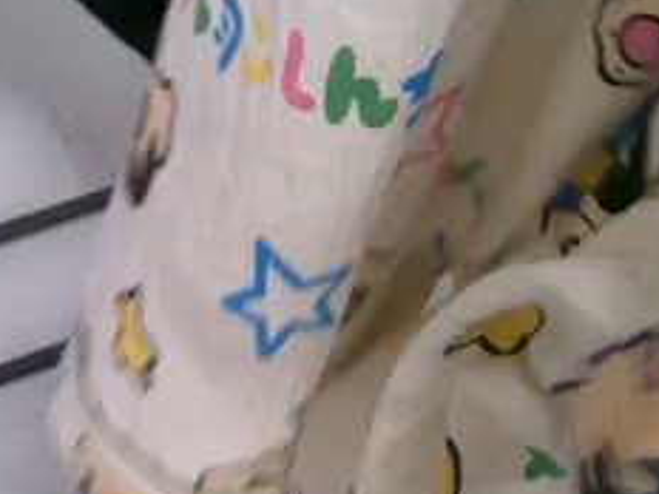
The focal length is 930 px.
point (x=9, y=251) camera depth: 88 centimeters
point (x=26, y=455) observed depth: 76 centimeters
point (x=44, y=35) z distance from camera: 98 centimeters
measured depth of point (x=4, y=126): 93 centimeters
